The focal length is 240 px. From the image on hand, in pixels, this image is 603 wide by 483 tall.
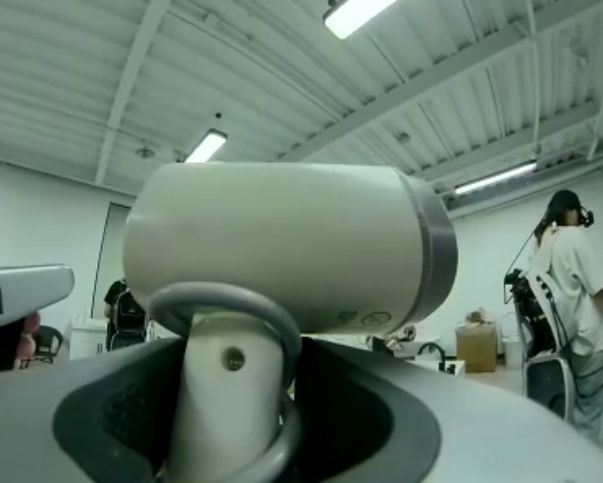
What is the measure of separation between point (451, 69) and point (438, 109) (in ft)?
2.171

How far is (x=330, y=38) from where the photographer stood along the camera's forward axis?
1.487m

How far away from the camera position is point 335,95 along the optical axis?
2.052 meters

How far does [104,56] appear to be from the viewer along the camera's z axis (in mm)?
1207

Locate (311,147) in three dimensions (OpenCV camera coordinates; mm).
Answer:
(130, -1037, 2627)

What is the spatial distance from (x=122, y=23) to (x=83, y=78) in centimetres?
73.6

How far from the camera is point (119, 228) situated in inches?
122.15

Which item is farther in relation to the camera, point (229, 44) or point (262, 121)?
point (262, 121)

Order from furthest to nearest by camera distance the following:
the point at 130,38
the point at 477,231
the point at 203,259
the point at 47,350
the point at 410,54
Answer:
1. the point at 477,231
2. the point at 47,350
3. the point at 410,54
4. the point at 130,38
5. the point at 203,259

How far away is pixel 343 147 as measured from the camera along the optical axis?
2.858 m

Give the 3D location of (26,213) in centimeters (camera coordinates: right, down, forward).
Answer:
(-365.3, -30.0, 204.3)

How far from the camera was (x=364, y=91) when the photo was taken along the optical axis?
2039mm

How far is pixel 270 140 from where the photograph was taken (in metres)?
2.623

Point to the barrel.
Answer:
[512,347]

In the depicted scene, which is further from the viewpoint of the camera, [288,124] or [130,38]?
[288,124]

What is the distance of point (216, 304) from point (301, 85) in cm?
227.2

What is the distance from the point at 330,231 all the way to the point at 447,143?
357.5 centimetres

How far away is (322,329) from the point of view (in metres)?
0.093
